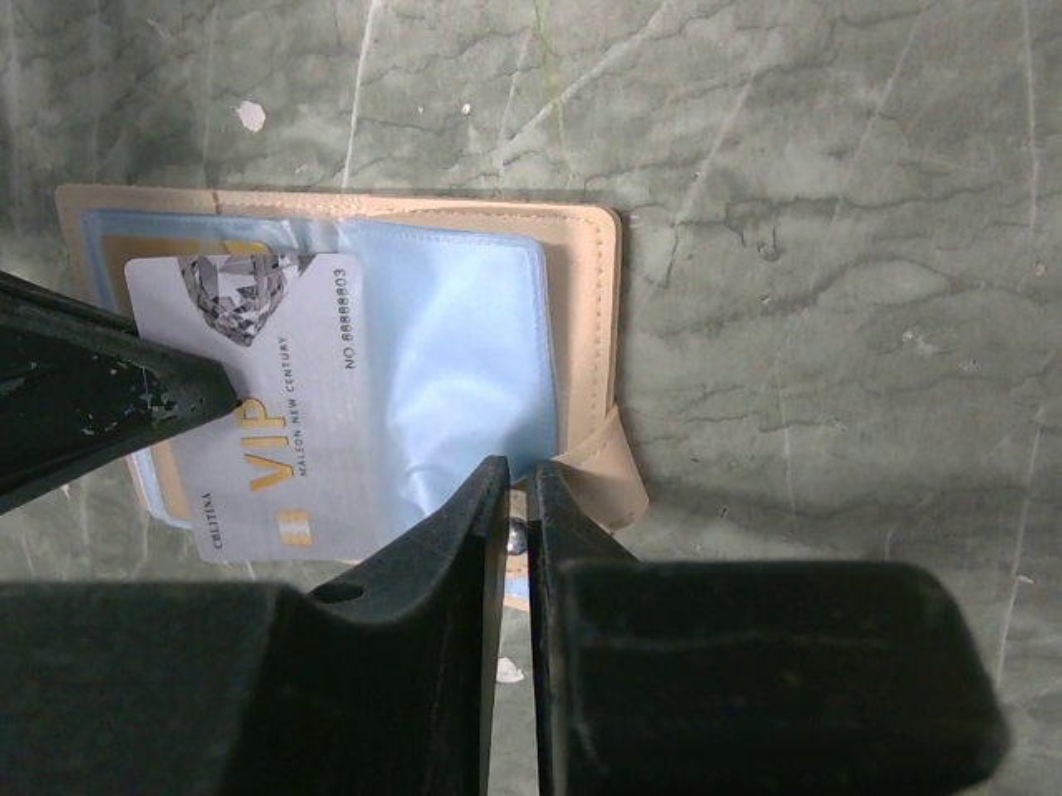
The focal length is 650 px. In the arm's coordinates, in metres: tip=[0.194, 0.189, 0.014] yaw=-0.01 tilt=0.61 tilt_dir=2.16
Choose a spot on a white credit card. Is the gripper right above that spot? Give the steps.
White credit card: pixel (274, 473)
Where the gripper would land: (542, 452)
Error right in the picture ≈ -0.071 m
Error up in the picture ≈ -0.013 m
Picture right, in the arm's axes = (cos(yaw), sin(yaw)) = (cos(-0.01), sin(-0.01)) = (1.000, -0.010)
Picture up, in the arm's axes = (-sin(yaw), cos(yaw)) = (0.010, 1.000)
Move = error right × picture right + error up × picture up = -0.071 × (1.000, -0.010) + (-0.013) × (0.010, 1.000) = (-0.071, -0.012) m
New position = tip + move = (0.194, 0.189) + (-0.071, -0.012) = (0.123, 0.177) m
Length of the move = √((-0.071)² + (-0.012)²) = 0.072 m
Lined up (within 0.02 m)? 0.072 ≥ 0.02, so no
